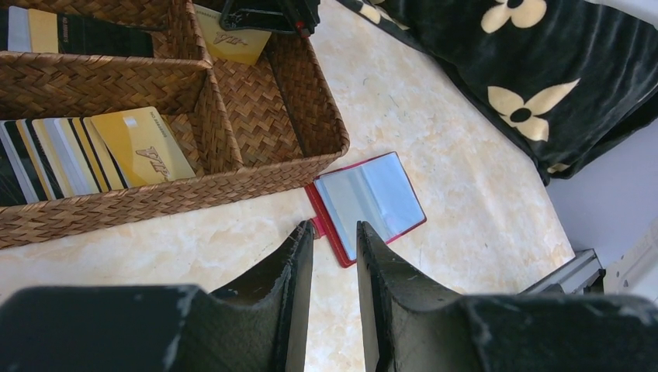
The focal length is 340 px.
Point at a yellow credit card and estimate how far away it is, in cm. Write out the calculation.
Position in the image: (133, 129)
Edges: (117, 162), (169, 131)
Apparent size = sqrt((169 - 117)^2 + (162 - 131)^2) = 61 px
Actual size ≈ 5.0 cm
Distance from the camera = focal length * actual size / apparent size = 340 * 5.0 / 61 = 27.9 cm
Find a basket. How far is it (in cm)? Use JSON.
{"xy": [259, 131], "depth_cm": 35.5}
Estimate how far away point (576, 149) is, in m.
0.65
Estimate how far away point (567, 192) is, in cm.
73.3
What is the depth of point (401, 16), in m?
0.56
